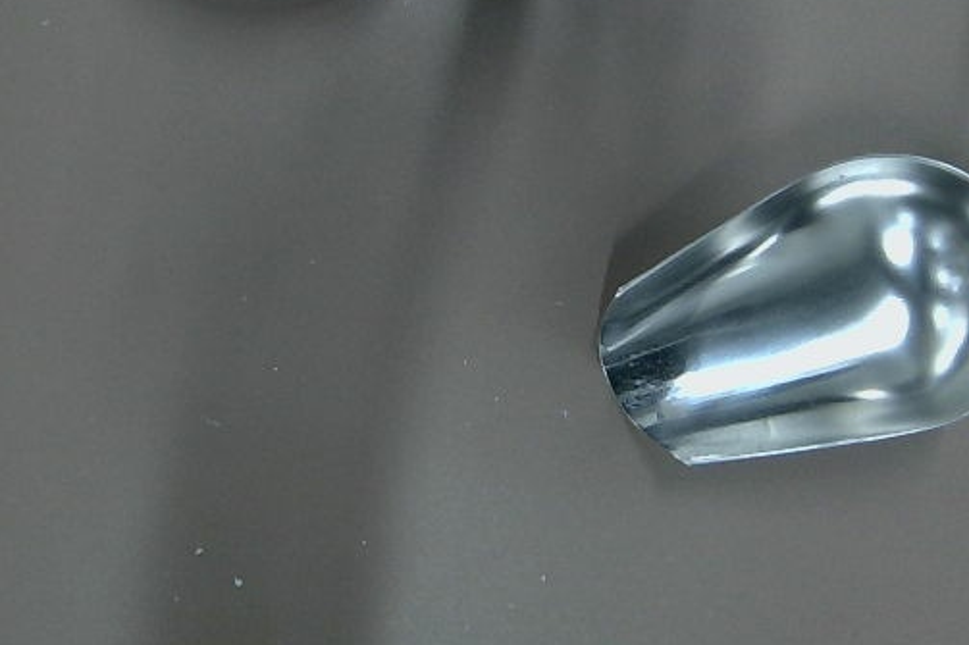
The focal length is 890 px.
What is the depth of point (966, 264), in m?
0.317
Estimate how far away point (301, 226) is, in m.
0.357
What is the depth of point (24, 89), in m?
0.365
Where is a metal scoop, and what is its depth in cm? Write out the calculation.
Location: (854, 309)
Endpoints: (801, 182), (839, 443)
Size in the image = √((839 - 801)² + (443 - 182)²) = 264 px
Actual size ≈ 9.7 cm
Depth = focal length · actual size / size in the image = 890 · 9.7 / 264 = 32.7 cm
